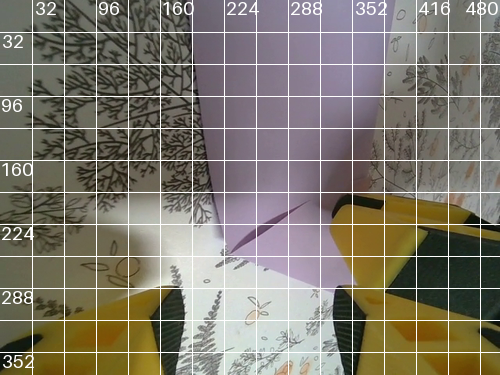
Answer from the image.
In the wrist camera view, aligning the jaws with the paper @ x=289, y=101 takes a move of 12 millimetres right and 50 millimetres up.
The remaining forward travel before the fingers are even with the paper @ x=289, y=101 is 51 millimetres.
